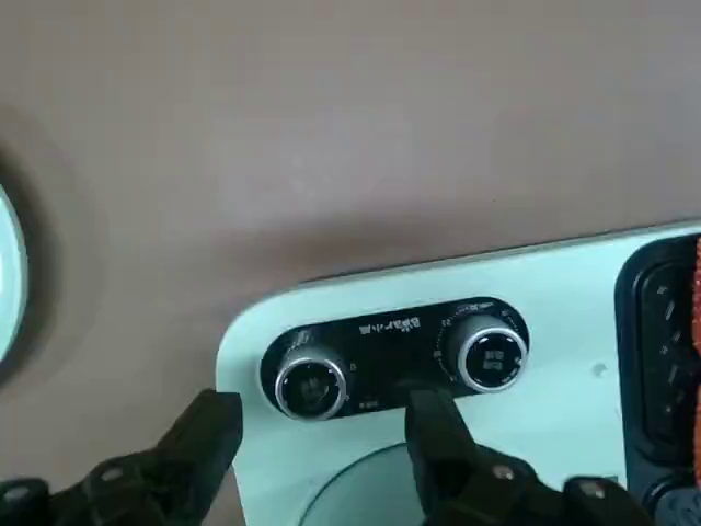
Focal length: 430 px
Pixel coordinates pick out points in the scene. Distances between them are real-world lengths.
Prompt: What's the straight distance from the point at (142, 333) over to the point at (593, 50)?
Response: 0.319 meters

Prompt: What's the camera's distance to the point at (434, 141)?
Response: 0.251 meters

Prompt: Give me the depth of the point at (142, 333).
Response: 0.259 meters

Prompt: What distance separates the point at (643, 135) from the camera?
Response: 0.255 meters

